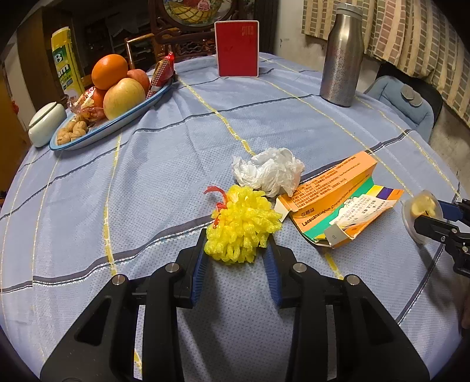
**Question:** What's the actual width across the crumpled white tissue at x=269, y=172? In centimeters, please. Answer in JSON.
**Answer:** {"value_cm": 6}

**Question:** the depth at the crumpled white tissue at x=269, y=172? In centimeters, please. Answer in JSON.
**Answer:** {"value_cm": 13}

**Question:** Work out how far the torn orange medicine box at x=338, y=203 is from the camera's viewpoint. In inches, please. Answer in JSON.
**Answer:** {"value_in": 5}

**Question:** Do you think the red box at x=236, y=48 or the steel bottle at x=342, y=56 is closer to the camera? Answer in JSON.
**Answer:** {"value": "steel bottle"}

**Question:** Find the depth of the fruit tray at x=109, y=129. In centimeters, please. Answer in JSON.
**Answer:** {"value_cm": 22}

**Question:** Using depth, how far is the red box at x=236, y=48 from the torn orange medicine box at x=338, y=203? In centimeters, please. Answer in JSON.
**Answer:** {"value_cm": 38}

